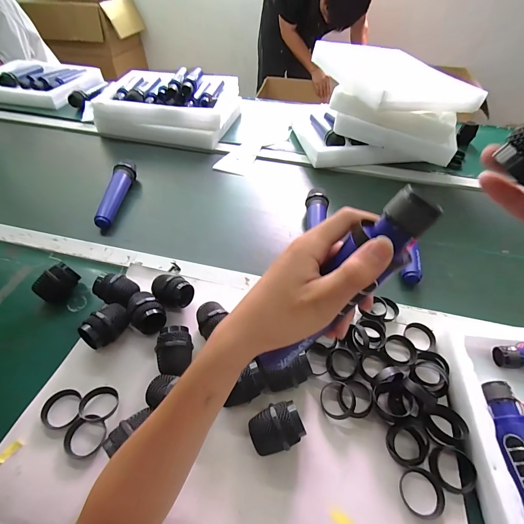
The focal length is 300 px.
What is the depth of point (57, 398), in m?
0.359
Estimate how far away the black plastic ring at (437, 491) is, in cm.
32.0
